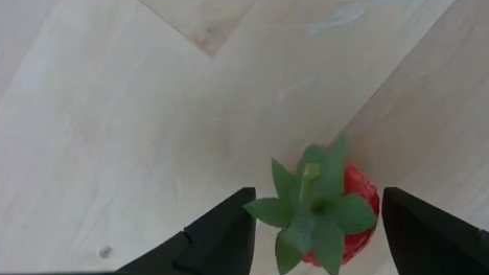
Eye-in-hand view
Fingertips to the small red strawberry @ 322,220, what's the distance? (Unit: cm) Close to 2 centimetres.
